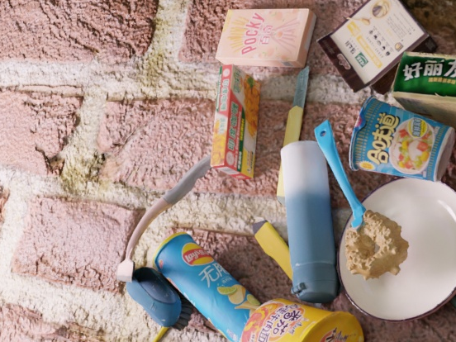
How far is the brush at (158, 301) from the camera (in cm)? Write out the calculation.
Edge pixels: (133, 271), (186, 325)
Actual size across the view: about 11.1 cm
Size in pixels = sqrt((186 - 133)^2 + (325 - 271)^2) = 76 px
Focal length: about 760 px
Depth = focal length * actual size / size in pixels = 760 * 11.1 / 76 = 111.0 cm
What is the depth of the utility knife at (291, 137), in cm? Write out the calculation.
Edge pixels: (304, 67), (279, 202)
Actual size across the view: about 20.1 cm
Size in pixels = sqrt((304 - 279)^2 + (202 - 67)^2) = 137 px
Depth = focal length * actual size / size in pixels = 760 * 20.1 / 137 = 111.5 cm
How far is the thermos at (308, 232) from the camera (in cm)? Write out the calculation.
Edge pixels: (301, 141), (317, 304)
Actual size across the view: about 22.2 cm
Size in pixels = sqrt((317 - 301)^2 + (304 - 141)^2) = 164 px
Depth = focal length * actual size / size in pixels = 760 * 22.2 / 164 = 102.9 cm
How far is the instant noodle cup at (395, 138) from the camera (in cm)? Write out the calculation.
Edge pixels: (353, 129), (448, 164)
Actual size across the view: about 12.6 cm
Size in pixels = sqrt((448 - 353)^2 + (164 - 129)^2) = 101 px
Depth = focal length * actual size / size in pixels = 760 * 12.6 / 101 = 94.8 cm
